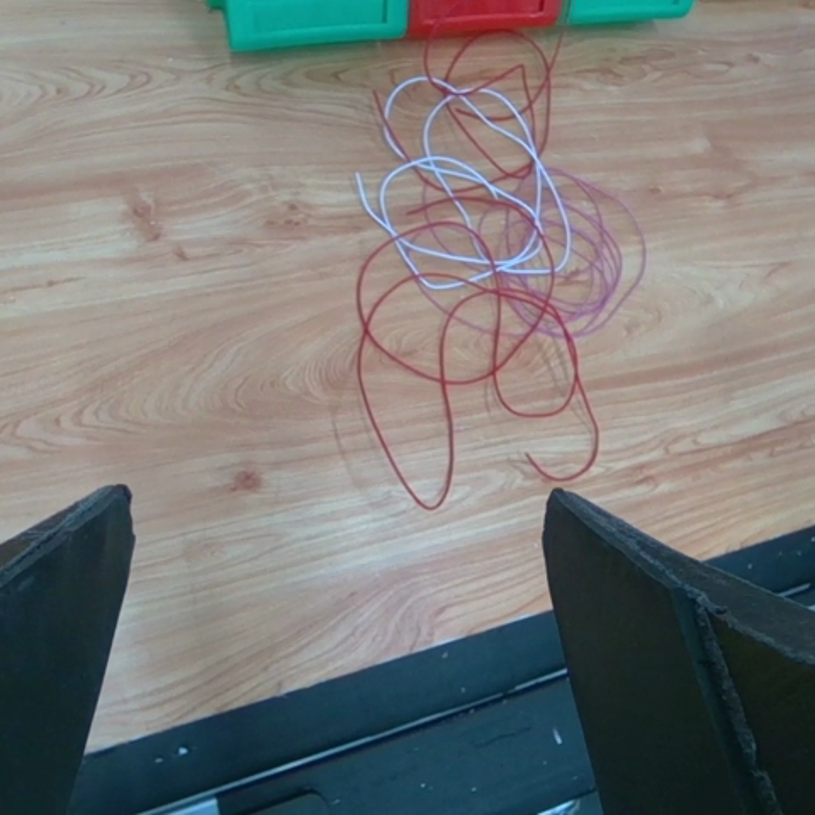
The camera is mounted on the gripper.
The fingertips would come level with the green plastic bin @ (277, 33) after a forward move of 39.6 cm.
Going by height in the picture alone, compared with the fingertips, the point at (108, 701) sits lower.
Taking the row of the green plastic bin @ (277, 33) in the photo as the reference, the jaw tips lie below it.
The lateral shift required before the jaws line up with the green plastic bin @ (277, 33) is 4.3 cm left.
